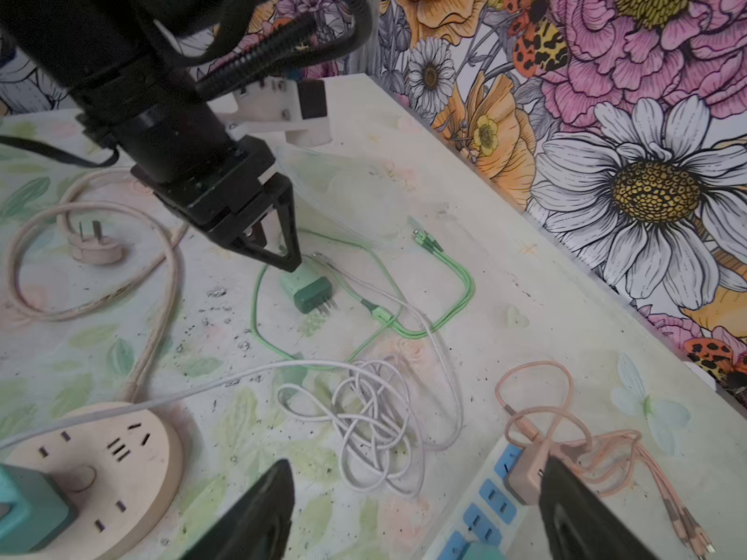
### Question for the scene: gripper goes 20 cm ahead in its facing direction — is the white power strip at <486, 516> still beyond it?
No.

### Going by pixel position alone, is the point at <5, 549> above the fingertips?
No.

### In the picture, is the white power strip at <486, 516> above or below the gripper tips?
In the picture, the white power strip at <486, 516> is below the gripper tips.

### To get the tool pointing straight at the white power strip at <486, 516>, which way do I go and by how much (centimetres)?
Approximately 6.1 cm to the right and 18.5 cm down.

